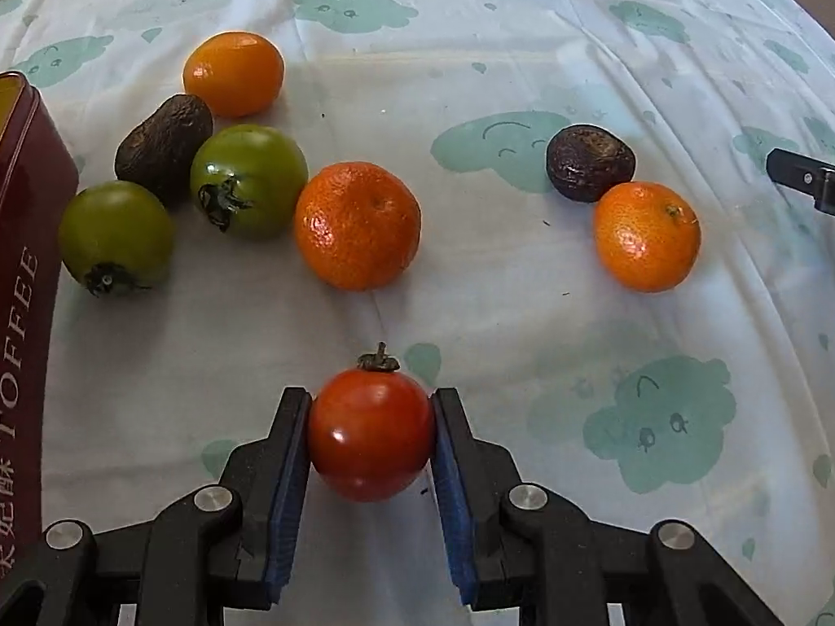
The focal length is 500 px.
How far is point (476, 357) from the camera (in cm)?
14.8
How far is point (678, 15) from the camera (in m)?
0.290
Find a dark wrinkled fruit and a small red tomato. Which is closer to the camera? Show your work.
Dark wrinkled fruit: at (589, 161), depth ≈ 16.5 cm
Small red tomato: at (372, 422), depth ≈ 9.9 cm
Depths: 9.9 < 16.5
Closer to the camera: small red tomato
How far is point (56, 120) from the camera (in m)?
0.189
